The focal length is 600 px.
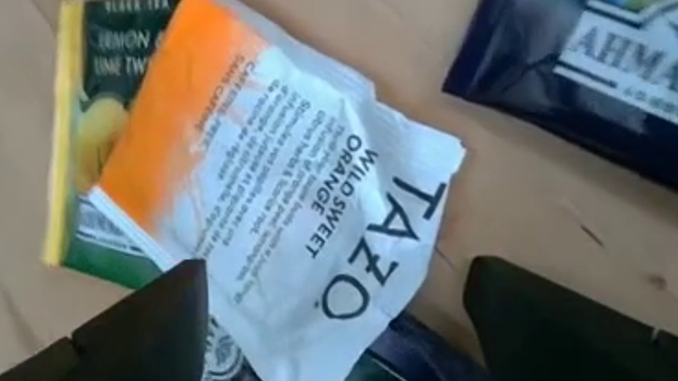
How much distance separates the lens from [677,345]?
0.08 metres

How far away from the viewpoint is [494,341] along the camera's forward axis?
0.10m

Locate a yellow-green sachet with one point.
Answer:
(89,124)

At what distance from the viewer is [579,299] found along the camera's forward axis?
0.09m

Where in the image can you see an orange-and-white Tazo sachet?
(269, 188)

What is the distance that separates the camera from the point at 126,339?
2.79 inches

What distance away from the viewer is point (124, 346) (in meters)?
0.07

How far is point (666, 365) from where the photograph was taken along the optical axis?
0.235 feet

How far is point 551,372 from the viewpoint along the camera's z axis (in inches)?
3.34

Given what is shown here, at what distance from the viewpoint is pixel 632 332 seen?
0.08 m
